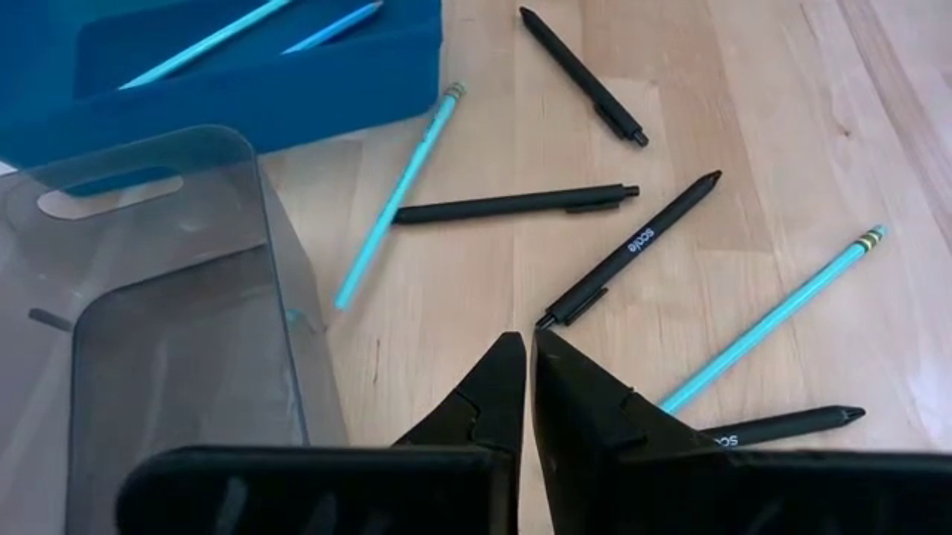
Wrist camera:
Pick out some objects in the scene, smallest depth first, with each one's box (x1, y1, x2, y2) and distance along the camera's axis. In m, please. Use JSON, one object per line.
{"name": "black pen", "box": [701, 406, 866, 447], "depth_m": 0.213}
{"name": "black pen", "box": [536, 171, 721, 328], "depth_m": 0.245}
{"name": "clear gray plastic bin", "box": [0, 126, 347, 535], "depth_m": 0.250}
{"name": "black pen", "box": [393, 184, 640, 224], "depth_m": 0.272}
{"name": "black pen", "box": [519, 7, 649, 147], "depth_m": 0.300}
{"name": "blue pen", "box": [335, 82, 466, 309], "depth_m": 0.315}
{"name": "blue plastic bin", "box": [0, 0, 442, 168], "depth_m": 0.324}
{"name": "light blue pencil", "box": [119, 0, 293, 89], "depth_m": 0.327}

